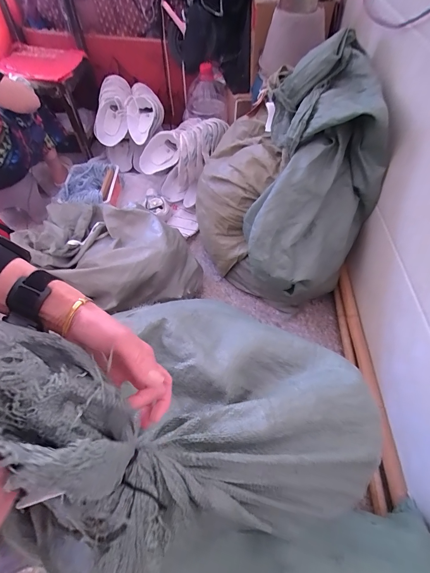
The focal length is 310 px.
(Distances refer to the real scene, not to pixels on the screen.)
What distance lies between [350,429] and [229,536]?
0.40m

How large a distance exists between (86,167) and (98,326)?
4.710 feet

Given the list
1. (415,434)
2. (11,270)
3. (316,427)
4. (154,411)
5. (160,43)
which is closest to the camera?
(11,270)

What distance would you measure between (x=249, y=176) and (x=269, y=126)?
0.633ft

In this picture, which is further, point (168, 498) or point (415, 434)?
point (415, 434)

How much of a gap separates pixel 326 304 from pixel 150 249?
0.74 metres

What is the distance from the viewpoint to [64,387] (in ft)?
0.86

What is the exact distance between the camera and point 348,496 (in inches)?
19.10

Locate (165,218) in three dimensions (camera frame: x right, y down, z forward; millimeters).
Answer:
(-247, -335, 1517)

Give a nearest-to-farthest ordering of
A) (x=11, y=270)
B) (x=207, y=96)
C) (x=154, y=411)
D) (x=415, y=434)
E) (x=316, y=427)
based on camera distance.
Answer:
(x=11, y=270) → (x=154, y=411) → (x=316, y=427) → (x=415, y=434) → (x=207, y=96)

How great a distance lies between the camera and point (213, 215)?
126.2 cm

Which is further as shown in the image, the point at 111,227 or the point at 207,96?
the point at 207,96

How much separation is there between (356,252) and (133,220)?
863mm

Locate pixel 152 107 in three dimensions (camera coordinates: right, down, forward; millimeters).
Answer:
(-291, -838, 1435)

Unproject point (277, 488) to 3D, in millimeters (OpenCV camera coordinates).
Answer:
(87, 282, 427)

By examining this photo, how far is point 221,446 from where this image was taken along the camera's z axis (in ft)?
1.30

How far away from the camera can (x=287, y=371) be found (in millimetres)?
554

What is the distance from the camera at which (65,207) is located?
1.31m

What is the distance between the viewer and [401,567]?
0.60 meters

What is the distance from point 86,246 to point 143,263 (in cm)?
29.5

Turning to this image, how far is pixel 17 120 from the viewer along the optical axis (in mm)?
1272

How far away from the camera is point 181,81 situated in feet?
5.01

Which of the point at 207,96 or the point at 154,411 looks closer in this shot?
the point at 154,411
